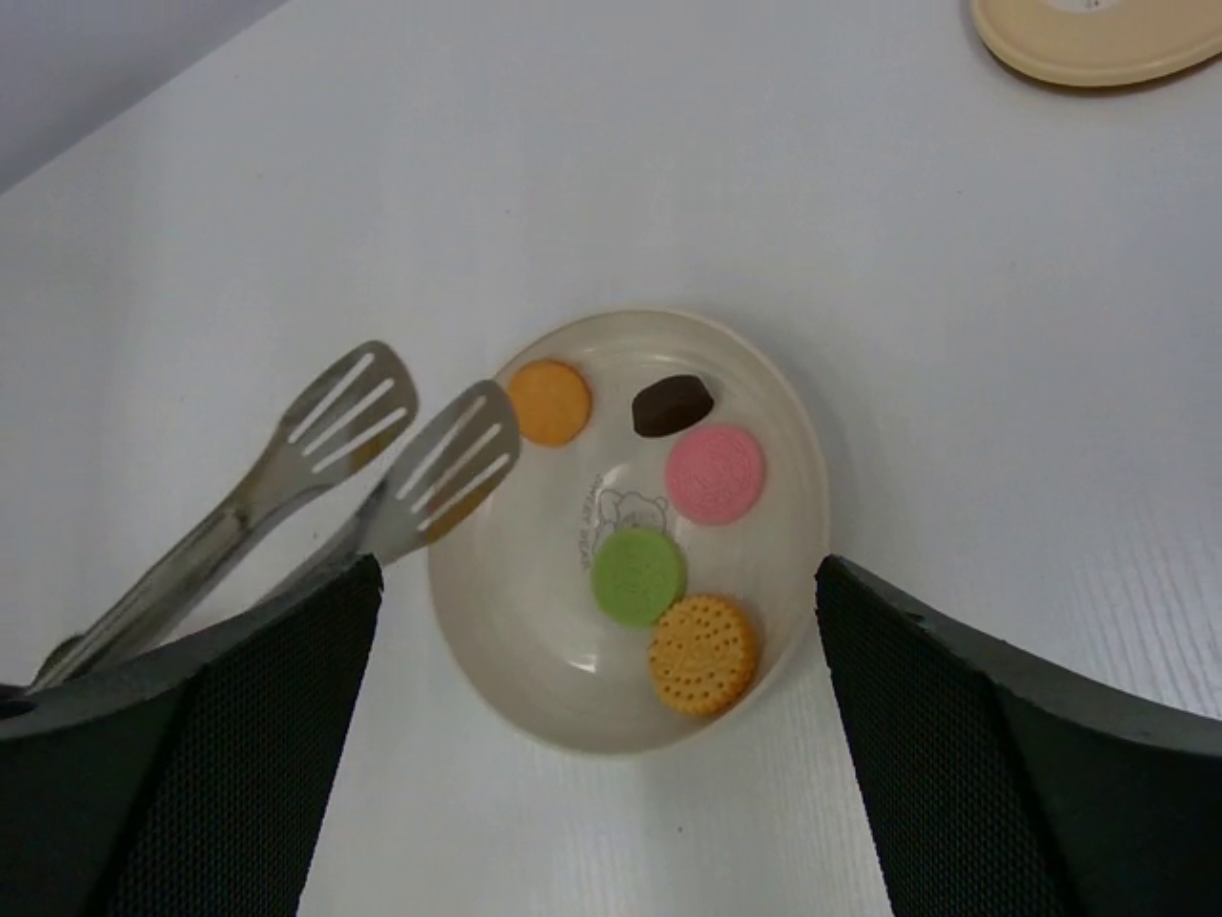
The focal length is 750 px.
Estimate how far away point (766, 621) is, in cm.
30.3
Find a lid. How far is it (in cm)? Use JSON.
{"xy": [1096, 37], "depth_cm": 28.8}
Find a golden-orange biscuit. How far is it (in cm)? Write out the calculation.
Pixel: (699, 656)
Opposite edges: (703, 595), (703, 719)
Span in pixels = 719 - 595 = 124 px
Physical span ≈ 4.9 cm
Distance = focal length × physical span / span in pixels = 750 × 4.9 / 124 = 29.6 cm
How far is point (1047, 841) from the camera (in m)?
0.072
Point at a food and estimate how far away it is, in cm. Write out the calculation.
Pixel: (716, 474)
Opposite edges: (716, 423), (716, 526)
Span in pixels = 526 - 423 = 103 px
Physical span ≈ 4.5 cm
Distance = focal length × physical span / span in pixels = 750 × 4.5 / 103 = 32.8 cm
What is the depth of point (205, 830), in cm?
8.5
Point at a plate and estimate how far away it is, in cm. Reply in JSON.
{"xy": [795, 556], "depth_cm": 30.4}
